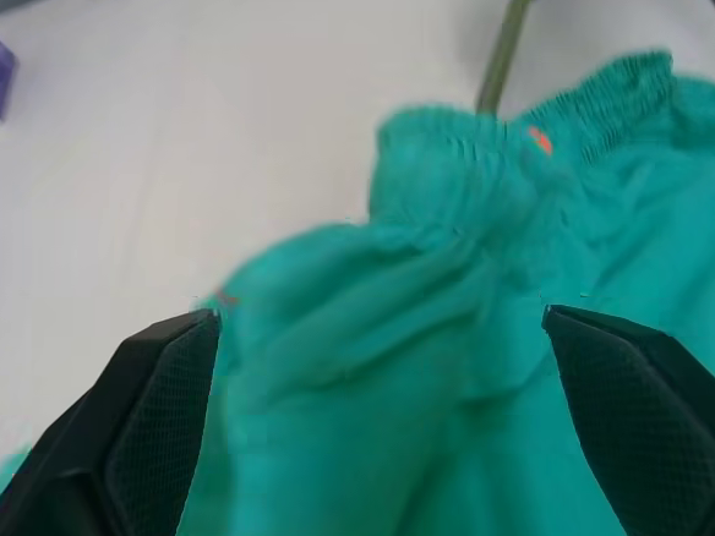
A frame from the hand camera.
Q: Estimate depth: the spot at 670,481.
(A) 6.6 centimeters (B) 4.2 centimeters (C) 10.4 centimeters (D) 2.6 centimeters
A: (A) 6.6 centimeters
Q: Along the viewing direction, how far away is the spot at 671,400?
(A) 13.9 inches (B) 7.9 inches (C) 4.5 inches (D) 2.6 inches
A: (D) 2.6 inches
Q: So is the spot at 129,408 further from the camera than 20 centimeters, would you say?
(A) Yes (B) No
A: (B) No
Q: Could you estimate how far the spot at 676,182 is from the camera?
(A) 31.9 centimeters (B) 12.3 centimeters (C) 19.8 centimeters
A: (C) 19.8 centimeters
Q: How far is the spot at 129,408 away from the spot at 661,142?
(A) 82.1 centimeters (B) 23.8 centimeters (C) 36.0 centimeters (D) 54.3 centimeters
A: (B) 23.8 centimeters
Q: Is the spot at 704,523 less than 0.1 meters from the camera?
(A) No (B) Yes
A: (B) Yes
